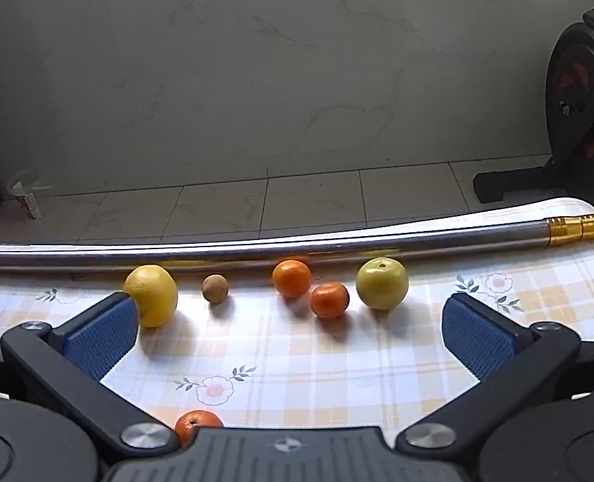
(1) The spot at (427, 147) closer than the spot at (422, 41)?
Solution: No.
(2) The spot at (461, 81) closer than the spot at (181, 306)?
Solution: No.
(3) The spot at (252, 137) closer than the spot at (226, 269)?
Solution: No.
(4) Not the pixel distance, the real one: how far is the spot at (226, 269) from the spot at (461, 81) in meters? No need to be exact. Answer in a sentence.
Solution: The direct distance between the spot at (226, 269) and the spot at (461, 81) works out to 1.1 m.
